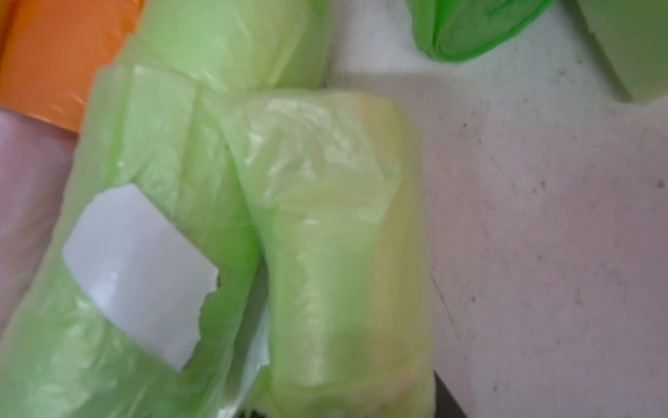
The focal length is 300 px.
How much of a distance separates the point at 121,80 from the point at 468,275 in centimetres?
11.3

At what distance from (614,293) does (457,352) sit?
0.173 ft

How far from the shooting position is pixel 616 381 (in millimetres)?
90

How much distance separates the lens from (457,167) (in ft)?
0.34

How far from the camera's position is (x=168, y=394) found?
0.272 feet

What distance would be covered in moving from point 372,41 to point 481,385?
0.12 metres

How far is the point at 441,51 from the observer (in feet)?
0.30

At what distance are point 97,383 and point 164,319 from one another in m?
0.02

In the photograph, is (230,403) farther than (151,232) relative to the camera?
Yes

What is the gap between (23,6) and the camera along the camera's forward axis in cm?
9.3

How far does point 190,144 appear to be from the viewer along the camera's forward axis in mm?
74

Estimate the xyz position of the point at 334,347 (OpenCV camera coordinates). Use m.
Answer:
(0.000, 0.028, 0.065)

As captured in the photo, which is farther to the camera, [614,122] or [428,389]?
[614,122]

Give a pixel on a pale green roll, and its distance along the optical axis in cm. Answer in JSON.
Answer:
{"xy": [338, 244], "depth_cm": 6.7}

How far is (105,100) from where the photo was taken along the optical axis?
0.247 feet

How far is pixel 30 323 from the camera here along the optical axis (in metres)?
0.08

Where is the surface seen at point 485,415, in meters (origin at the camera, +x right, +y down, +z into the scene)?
(0.051, 0.064, 0.098)
